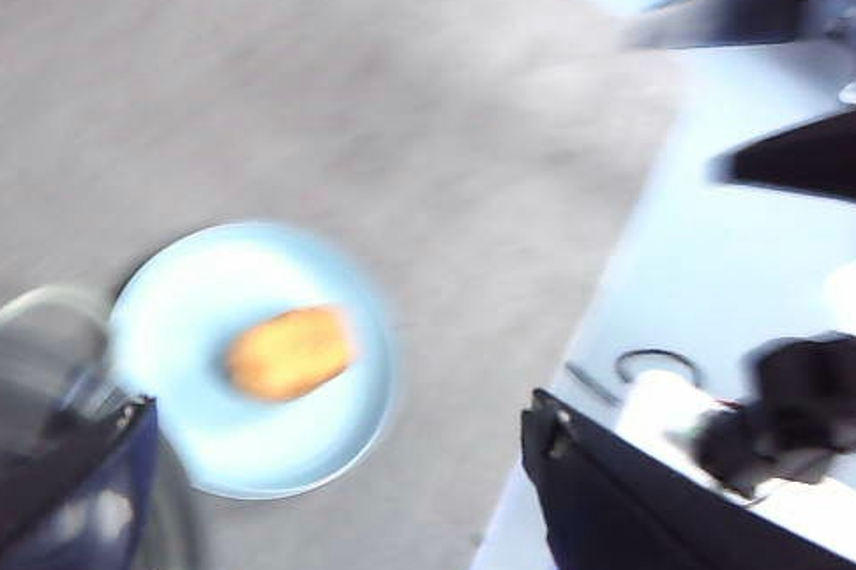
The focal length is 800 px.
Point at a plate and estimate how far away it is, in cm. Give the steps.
Position in the image: (228, 277)
Endpoints: (176, 242), (346, 469)
Apparent size = sqrt((346 - 176)**2 + (469 - 242)**2) = 284 px
True size ~ 20.1 cm
Depth = focal length * true size / apparent size = 800 * 20.1 / 284 = 56.6 cm
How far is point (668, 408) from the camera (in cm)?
70.4
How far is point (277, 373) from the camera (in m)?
0.52
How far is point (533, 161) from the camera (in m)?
0.74
